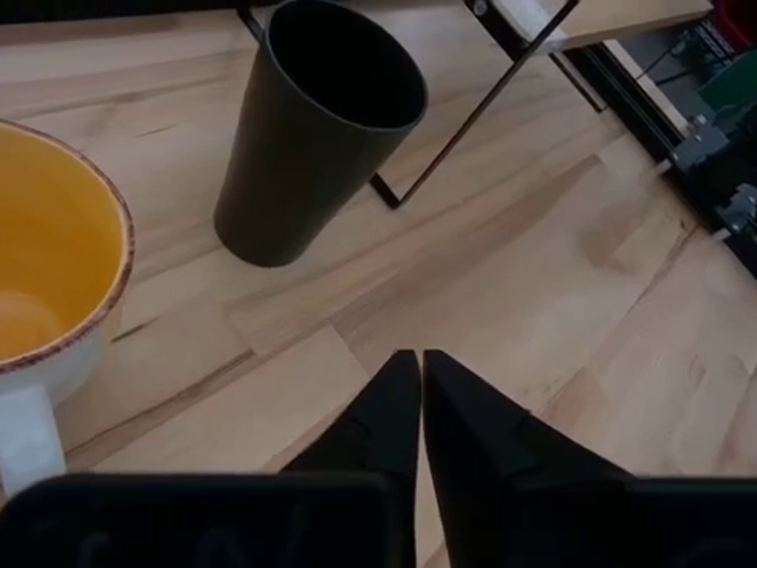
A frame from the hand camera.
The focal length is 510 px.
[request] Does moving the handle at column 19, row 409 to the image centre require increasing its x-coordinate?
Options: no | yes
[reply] yes
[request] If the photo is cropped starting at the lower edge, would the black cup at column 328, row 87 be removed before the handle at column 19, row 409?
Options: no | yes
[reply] no
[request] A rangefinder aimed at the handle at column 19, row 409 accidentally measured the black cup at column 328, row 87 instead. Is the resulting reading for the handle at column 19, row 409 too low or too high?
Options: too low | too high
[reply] too high
